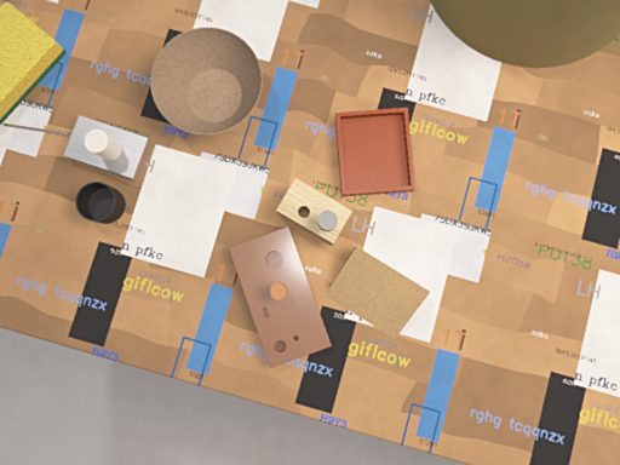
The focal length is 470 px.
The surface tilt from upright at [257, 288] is 90 degrees.
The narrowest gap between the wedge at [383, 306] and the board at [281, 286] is 1.1 cm.
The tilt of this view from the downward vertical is 5 degrees.
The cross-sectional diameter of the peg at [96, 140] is 2.3 cm.
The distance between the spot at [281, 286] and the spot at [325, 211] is 8.7 cm.
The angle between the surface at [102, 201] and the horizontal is 0 degrees.
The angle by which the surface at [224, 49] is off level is 56 degrees.
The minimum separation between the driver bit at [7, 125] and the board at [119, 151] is 1.3 cm.
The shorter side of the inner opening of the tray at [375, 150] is 6.9 cm.
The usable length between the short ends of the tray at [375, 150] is 8.1 cm.
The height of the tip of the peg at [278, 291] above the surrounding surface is 2.1 cm.
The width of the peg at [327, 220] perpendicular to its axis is 1.9 cm.
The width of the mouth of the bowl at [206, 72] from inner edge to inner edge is 11.1 cm.
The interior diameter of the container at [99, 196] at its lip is 3.8 cm.
